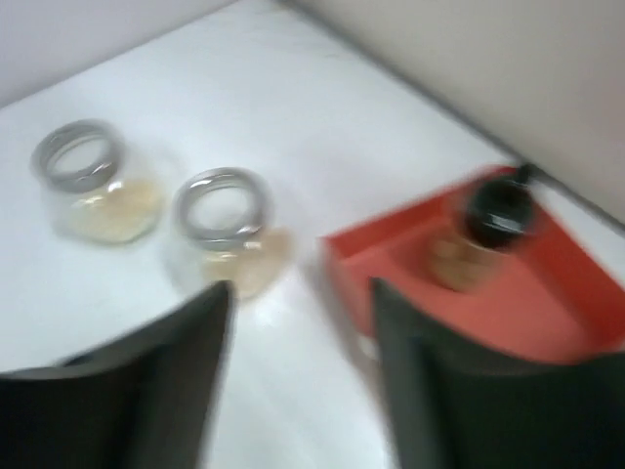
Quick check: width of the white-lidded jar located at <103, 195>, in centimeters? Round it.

Approximately 11 centimeters.

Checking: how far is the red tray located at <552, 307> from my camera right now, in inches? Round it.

14 inches.

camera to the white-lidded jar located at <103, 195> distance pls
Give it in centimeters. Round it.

33 centimeters or so.

